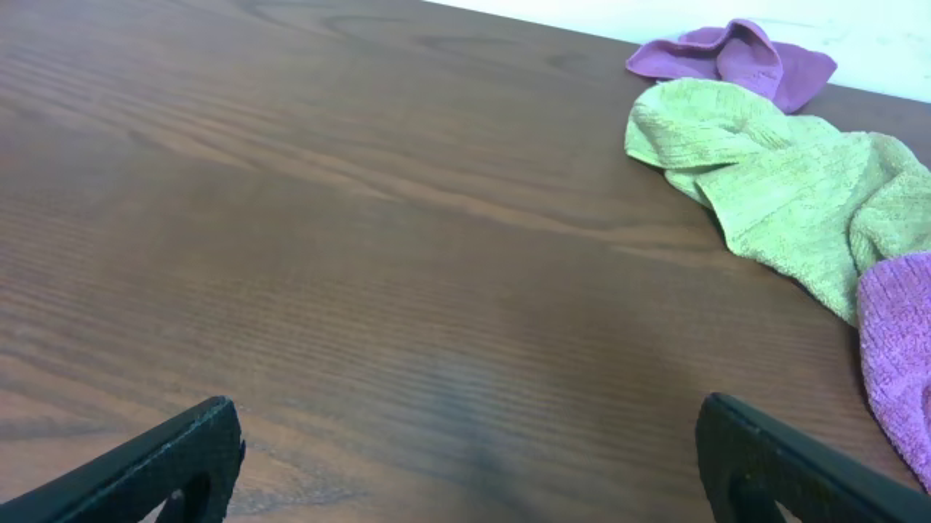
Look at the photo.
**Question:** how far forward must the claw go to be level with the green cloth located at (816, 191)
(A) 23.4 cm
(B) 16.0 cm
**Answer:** (A)

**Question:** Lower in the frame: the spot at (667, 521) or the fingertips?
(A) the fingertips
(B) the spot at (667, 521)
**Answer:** (B)

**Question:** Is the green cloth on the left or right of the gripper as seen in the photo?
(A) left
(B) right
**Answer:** (B)

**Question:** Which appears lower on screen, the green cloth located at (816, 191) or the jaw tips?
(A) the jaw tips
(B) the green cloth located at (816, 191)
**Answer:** (A)

